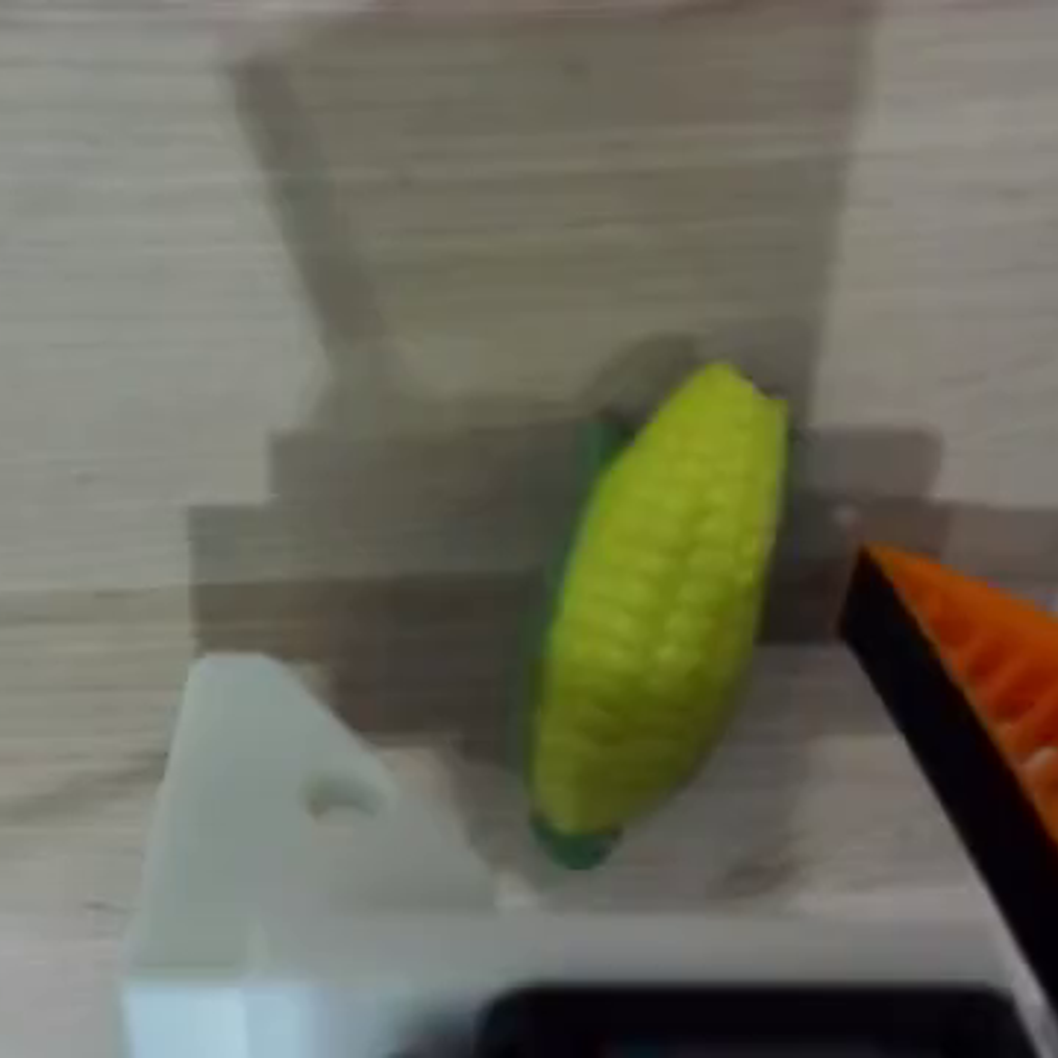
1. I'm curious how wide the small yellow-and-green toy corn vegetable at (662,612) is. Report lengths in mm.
About 33 millimetres.
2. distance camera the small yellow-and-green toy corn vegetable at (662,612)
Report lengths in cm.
About 16.4 centimetres.
